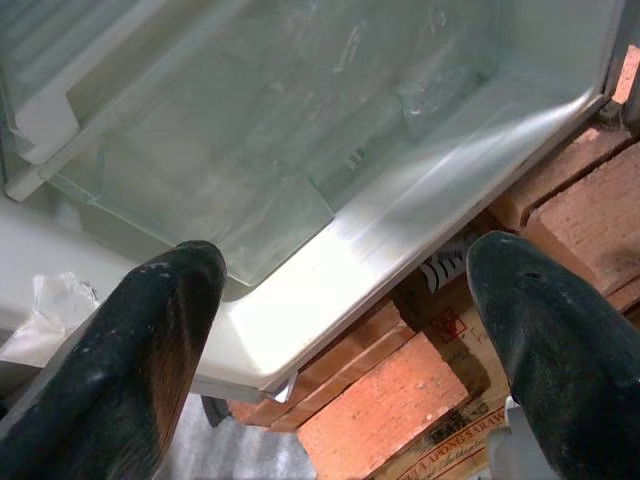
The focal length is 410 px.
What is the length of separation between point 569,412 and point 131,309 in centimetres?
7.2

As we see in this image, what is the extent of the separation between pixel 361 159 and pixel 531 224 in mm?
183

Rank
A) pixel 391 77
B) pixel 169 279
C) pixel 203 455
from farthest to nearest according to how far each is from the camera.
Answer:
pixel 203 455
pixel 391 77
pixel 169 279

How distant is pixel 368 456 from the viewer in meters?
0.47

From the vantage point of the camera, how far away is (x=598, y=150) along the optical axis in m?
0.39

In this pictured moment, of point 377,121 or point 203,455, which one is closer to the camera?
point 377,121

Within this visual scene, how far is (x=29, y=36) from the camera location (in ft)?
0.78

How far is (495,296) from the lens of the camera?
0.09 m

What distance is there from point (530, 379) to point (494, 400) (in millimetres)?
472

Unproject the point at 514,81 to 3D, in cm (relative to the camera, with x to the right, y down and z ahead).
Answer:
(18.7, -15.5, 39.5)

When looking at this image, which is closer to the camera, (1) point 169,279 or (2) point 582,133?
(1) point 169,279

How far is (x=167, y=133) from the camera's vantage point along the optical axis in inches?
10.37

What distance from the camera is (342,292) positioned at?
1.228 feet

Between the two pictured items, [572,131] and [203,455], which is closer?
[572,131]

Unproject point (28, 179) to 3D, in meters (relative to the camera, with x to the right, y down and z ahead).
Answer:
(-0.166, -0.033, 0.225)

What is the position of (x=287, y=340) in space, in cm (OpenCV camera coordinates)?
(-3.4, 9.4, 37.3)

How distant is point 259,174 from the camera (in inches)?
13.27

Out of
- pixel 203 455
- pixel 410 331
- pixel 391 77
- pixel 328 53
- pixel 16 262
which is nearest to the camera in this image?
pixel 16 262

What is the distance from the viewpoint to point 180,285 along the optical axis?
0.237ft

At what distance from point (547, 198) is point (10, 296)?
0.43 meters

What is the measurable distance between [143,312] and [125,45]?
0.20 metres

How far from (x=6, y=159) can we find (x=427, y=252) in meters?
0.32

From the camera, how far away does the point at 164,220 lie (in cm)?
30.9
